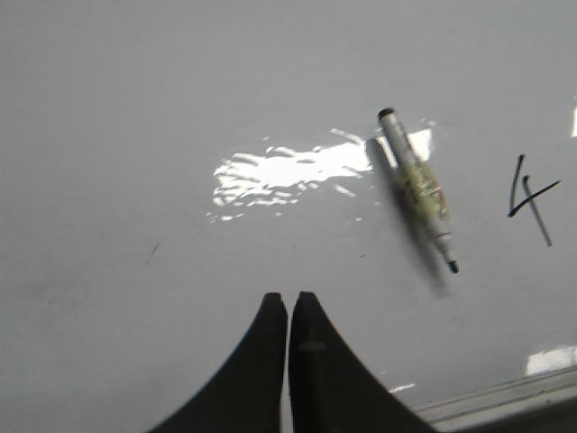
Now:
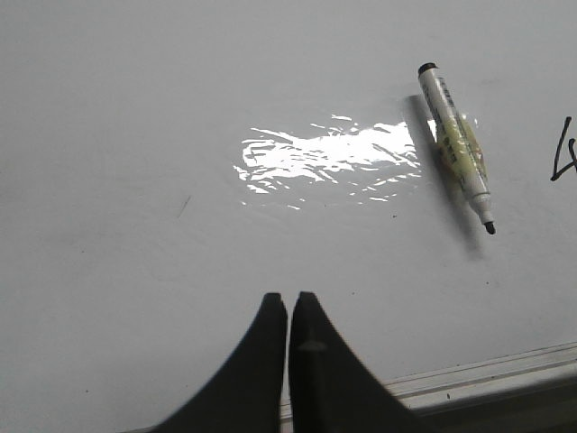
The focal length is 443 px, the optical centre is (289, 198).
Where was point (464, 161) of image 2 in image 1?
[426, 203]
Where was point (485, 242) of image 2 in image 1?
[450, 279]
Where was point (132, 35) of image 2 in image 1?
[99, 81]
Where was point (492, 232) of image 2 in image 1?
[456, 271]
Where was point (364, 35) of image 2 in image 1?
[327, 79]
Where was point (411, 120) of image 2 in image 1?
[374, 161]
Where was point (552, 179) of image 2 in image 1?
[509, 215]
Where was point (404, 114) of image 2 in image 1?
[367, 155]
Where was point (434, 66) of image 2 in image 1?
[392, 111]
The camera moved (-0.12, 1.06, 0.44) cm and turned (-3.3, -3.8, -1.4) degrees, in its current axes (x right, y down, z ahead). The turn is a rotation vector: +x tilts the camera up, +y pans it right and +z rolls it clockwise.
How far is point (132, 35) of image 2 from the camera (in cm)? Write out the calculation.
Same point in image 1: (99, 81)
Lens distortion: small
With the camera's turn undone = (99, 81) rotated by (3.3, 3.8, 1.4) degrees = (133, 52)
Shift in y = 52 − 35 = 17 px
Pixels from centre = 52 − 198 = -146 px
Depth = (focal length × move down − pixels from centre × move ahead) / shift = (443 × 1.06 − (-146) × 0.44) / 17 = (469.58 − (-64.24)) / 17 = 533.82 / 17 = 31.4 cm
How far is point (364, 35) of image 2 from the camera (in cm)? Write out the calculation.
Same point in image 1: (327, 79)
Lens distortion: small
With the camera's turn undone = (327, 79) rotated by (3.3, 3.8, 1.4) degrees = (361, 51)
Shift in y = 51 − 35 = 16 px
Pixels from centre = 51 − 198 = -147 px
Depth = (focal length × move down − pixels from centre × move ahead) / shift = (443 × 1.06 − (-147) × 0.44) / 16 = (469.58 − (-64.68)) / 16 = 534.26 / 16 = 33.4 cm
